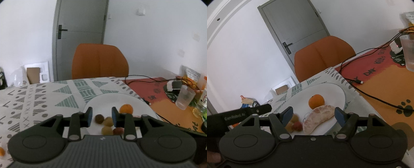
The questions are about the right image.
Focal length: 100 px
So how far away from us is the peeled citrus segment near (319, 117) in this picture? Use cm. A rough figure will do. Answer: About 21cm
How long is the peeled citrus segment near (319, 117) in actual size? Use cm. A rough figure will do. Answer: About 9cm
